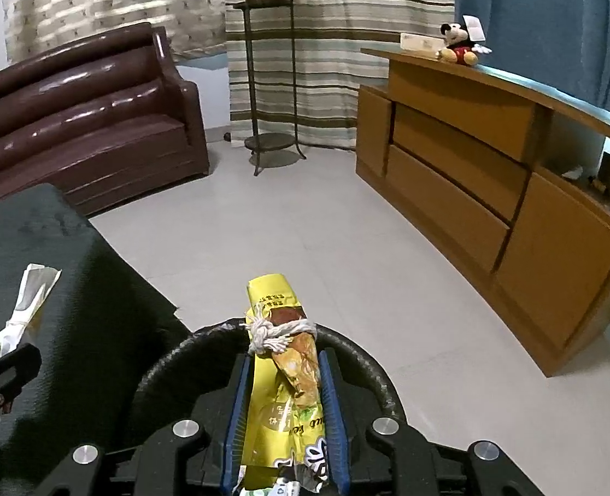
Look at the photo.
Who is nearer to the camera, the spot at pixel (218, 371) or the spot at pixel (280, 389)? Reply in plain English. the spot at pixel (280, 389)
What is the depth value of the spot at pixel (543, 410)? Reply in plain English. 64.8 cm from the camera.
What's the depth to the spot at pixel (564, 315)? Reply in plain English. 65.8 cm.
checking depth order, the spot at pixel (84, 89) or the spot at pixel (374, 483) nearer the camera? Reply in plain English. That's the spot at pixel (374, 483).
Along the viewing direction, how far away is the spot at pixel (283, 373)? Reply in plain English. 10.2 cm, roughly.
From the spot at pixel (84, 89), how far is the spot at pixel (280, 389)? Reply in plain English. Approximately 221.1 cm.
